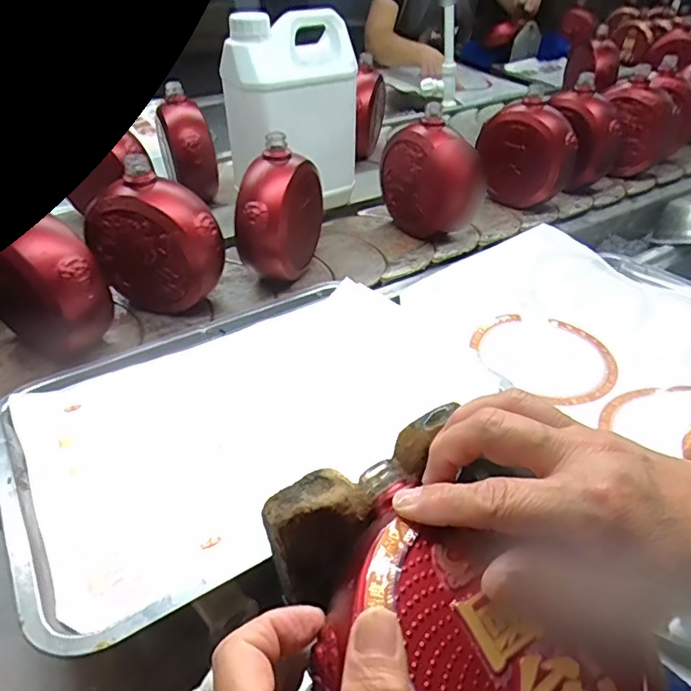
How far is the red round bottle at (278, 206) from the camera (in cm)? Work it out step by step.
Opposite edges: (284, 134), (252, 268)
Physical size ≈ 15.3 cm
Apparent size = sqrt((284 - 252)^2 + (268 - 134)^2) = 138 px
Focal length ≈ 550 px
Depth = focal length * physical size / apparent size = 550 * 15.3 / 138 = 61.0 cm
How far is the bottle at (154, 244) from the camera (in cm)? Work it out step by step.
Opposite edges: (96, 197), (214, 288)
Physical size ≈ 15.4 cm
Apparent size = sqrt((214 - 96)^2 + (288 - 197)^2) = 149 px
Depth = focal length * physical size / apparent size = 550 * 15.4 / 149 = 56.8 cm
